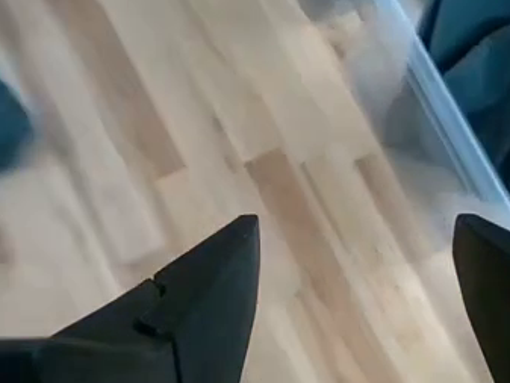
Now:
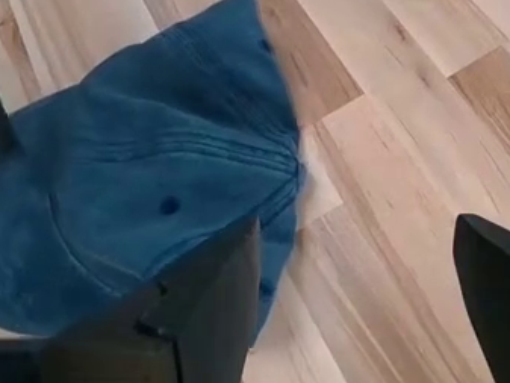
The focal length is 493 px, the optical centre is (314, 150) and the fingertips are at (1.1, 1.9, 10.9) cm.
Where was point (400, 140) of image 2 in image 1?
[210, 207]
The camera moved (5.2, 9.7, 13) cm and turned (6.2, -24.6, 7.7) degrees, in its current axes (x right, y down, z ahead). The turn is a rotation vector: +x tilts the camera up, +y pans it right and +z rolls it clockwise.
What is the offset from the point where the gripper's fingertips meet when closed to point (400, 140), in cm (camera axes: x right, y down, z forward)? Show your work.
Match in image 1: (210, 207)
Lens distortion: small
Corrected for the turn = (210, 207) rotated by (-6.2, 24.6, -7.7) degrees = (437, 262)
Shift in y = 262 - 140 = 122 px
Pixels from centre = 262 - 150 = 112 px
Depth = (focal length * move down - pixels from centre * move ahead) / shift = (493 * 9.7 - 112 * 13) / 122 = (4782.1 - 1456) / 122 = 3326.1 / 122 = 27.3 cm
Right of the camera = (x - centre x) * depth / focal length = (400 - 314) * 27.3 / 493 = 4.8 cm
Down from the camera = (y - centre y) * depth / focal length = (140 - 150) * 27.3 / 493 = -0.6 cm
From the fingertips = (right, down, depth) - fingertips = (4.8, -0.6, 27.3) - (1.1, 1.9, 10.9) = (3.7, -2.5, 16.4) cm
Between the fingers? no
